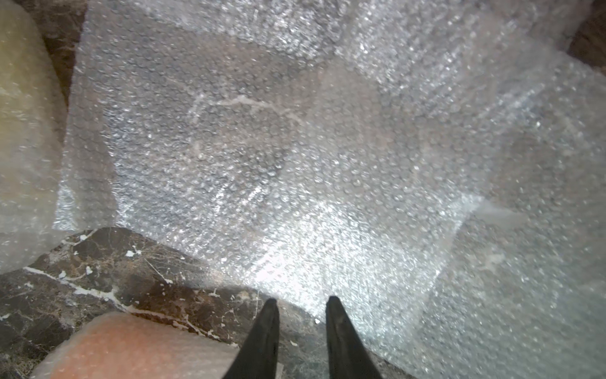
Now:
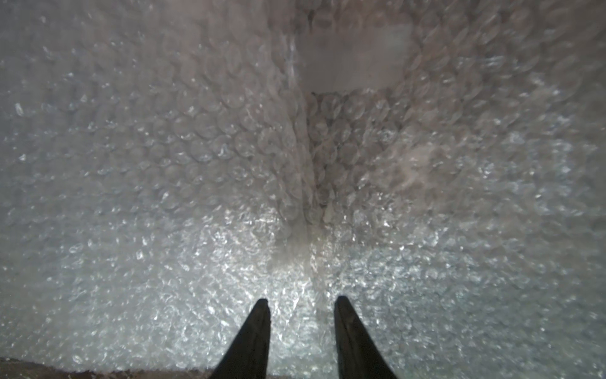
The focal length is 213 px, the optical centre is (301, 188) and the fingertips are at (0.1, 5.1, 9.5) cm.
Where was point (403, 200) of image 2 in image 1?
[480, 275]
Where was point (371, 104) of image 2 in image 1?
[487, 227]
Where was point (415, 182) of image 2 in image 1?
[489, 269]
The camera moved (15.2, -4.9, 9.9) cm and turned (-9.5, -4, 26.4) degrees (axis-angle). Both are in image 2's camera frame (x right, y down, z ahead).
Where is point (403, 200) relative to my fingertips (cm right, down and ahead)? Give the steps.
Same point in image 1: (480, 275)
Lens distortion: small
Corrected for the turn = (480, 275) rotated by (9.5, 4, -26.4) degrees = (516, 148)
Shift in x = 516 - 403 = 113 px
Pixels from centre = 516 - 301 = 215 px
Depth = (focal length * move right - pixels from centre * move ahead) / shift = (213 * 15.2 - 215 * 9.9) / 113 = (3237.6 - 2128.5) / 113 = 1109.1 / 113 = 9.8 cm
Right of the camera = (x - centre x) * depth / focal length = (403 - 301) * 9.8 / 213 = 4.7 cm
Down from the camera = (y - centre y) * depth / focal length = (200 - 188) * 9.8 / 213 = 0.6 cm
From the fingertips = (right, down, depth) - fingertips = (4.7, 0.6, 9.8) - (0.1, 5.1, 9.5) = (4.6, -4.5, 0.3) cm
Would the fingertips close on that exact spot? no
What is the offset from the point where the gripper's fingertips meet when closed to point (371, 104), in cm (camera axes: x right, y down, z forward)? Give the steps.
Same point in image 1: (487, 227)
Lens distortion: small
Corrected for the turn = (487, 227) rotated by (9.5, 4, -26.4) degrees = (508, 97)
Shift in x = 508 - 371 = 137 px
Pixels from centre = 508 - 301 = 207 px
Depth = (focal length * move right - pixels from centre * move ahead) / shift = (213 * 15.2 - 207 * 9.9) / 137 = (3237.6 - 2049.3) / 137 = 1188.3 / 137 = 8.7 cm
Right of the camera: about 2.9 cm
Down from the camera: about -3.2 cm
From the fingertips = (right, down, depth) - fingertips = (2.9, -3.2, 8.7) - (0.1, 5.1, 9.5) = (2.8, -8.3, -0.8) cm
Would the fingertips close on that exact spot? no
